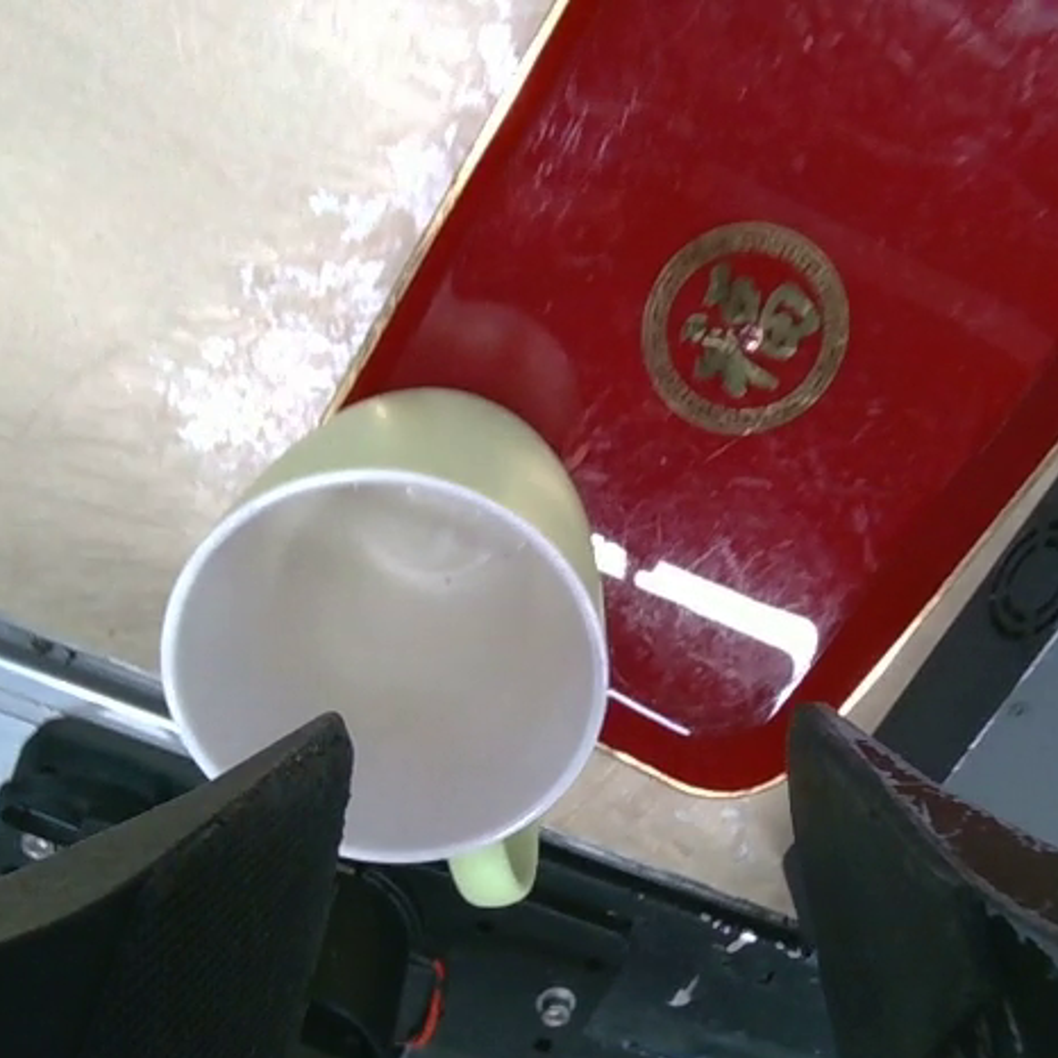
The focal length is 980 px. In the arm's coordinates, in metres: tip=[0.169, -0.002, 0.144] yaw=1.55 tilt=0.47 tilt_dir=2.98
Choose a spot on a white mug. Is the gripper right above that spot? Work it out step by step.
White mug: at (389, 584)
Where the gripper would land: (571, 621)
Error right in the image ~ -0.047 m
Error up in the image ~ -0.023 m (measured in the arm's xy plane; from this camera angle, the point appears above the landing spot)
Image right, in the arm's axes = (cos(yaw), sin(yaw)) = (cos(1.55), sin(1.55)) = (0.021, 1.000)
Image up, in the arm's axes = (-sin(yaw), cos(yaw)) = (-1.000, 0.021)
Move = error right * image right + error up * image up = -0.047 * (0.021, 1.000) + (-0.023) * (-1.000, 0.021) = (0.022, -0.047) m
Goal = tip + move = (0.169, -0.002) + (0.022, -0.047) = (0.191, -0.049) m
Length of the move = sqrt(0.022**2 + (-0.047)**2) = 0.052 m
Lined up (within 0.02 m)? 0.052 >= 0.02, so no
